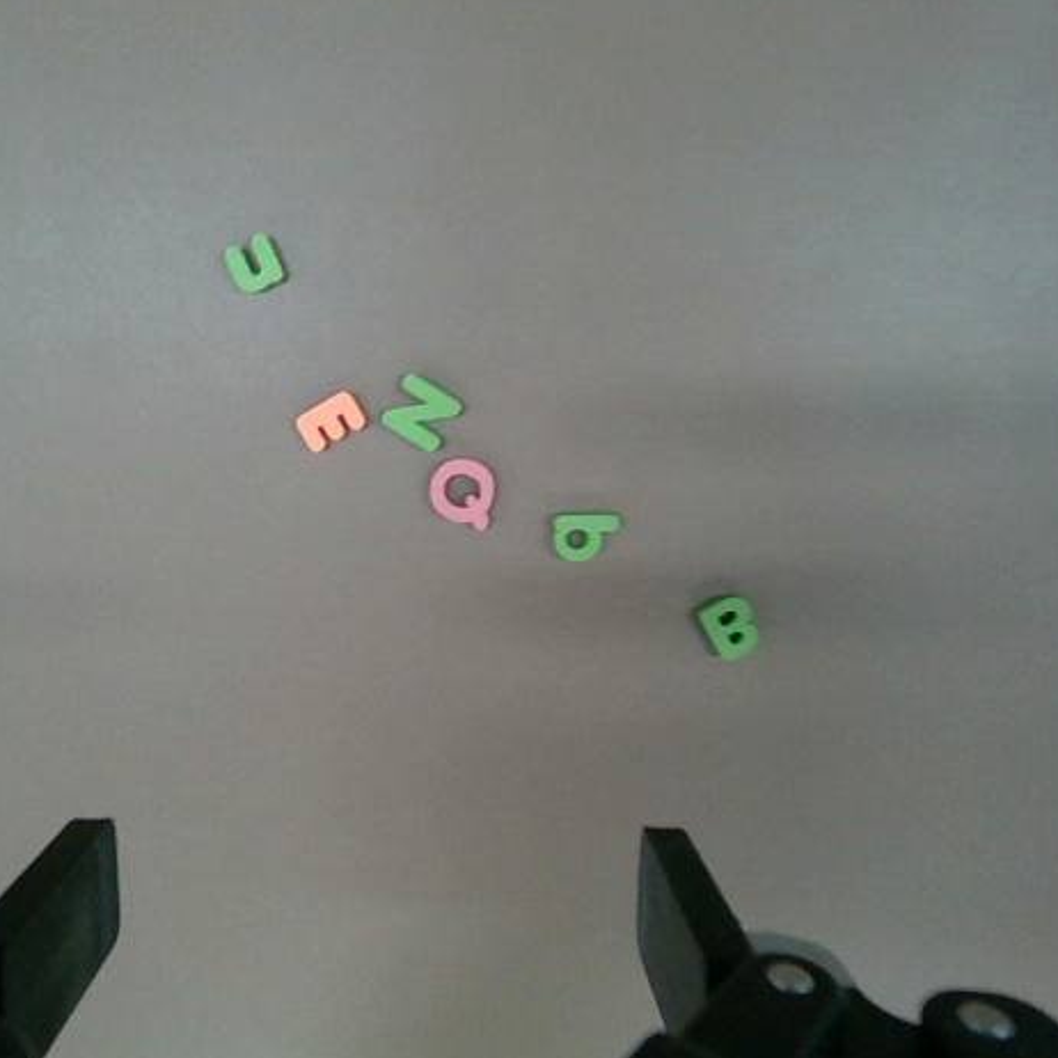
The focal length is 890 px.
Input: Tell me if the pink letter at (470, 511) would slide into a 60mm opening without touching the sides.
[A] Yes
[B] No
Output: [A] Yes
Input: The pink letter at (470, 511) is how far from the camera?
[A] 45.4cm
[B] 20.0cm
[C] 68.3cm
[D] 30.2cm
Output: [A] 45.4cm
